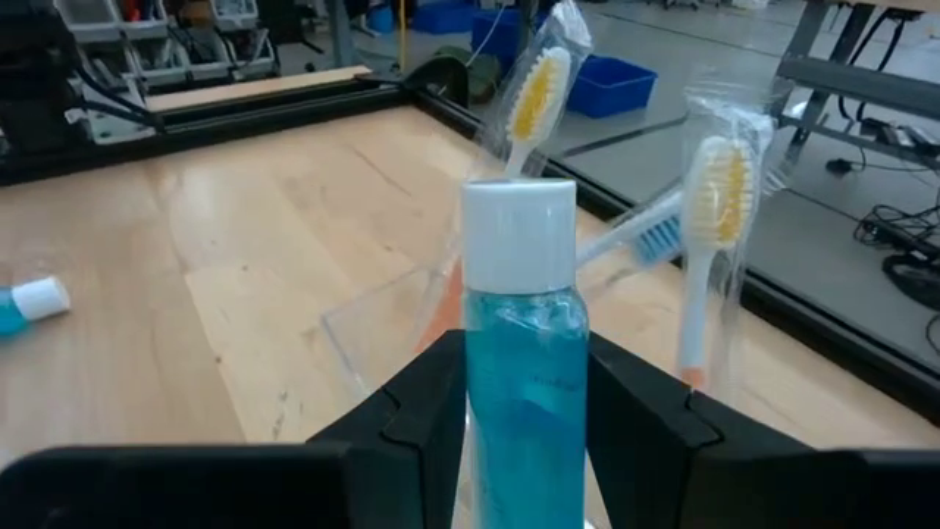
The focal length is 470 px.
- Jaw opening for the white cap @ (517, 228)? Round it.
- 2 cm.
